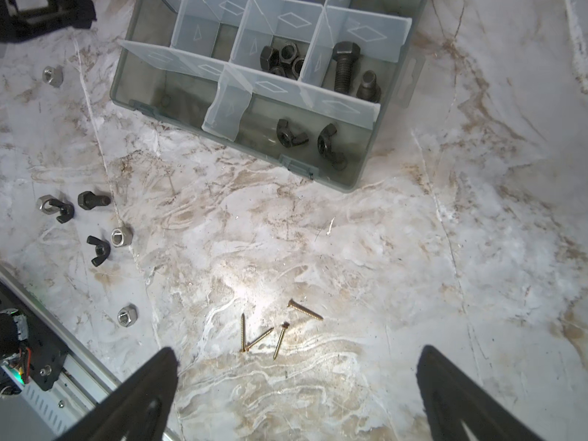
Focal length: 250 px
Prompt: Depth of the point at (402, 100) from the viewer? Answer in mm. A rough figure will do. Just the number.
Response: 241

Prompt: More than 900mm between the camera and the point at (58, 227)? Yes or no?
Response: No.

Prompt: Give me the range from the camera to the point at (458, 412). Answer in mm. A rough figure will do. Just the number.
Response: 72

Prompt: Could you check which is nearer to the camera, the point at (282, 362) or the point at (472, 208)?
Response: point at (472, 208)

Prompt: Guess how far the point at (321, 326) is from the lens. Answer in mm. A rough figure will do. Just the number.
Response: 262

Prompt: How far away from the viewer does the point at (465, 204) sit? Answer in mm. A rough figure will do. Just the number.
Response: 224

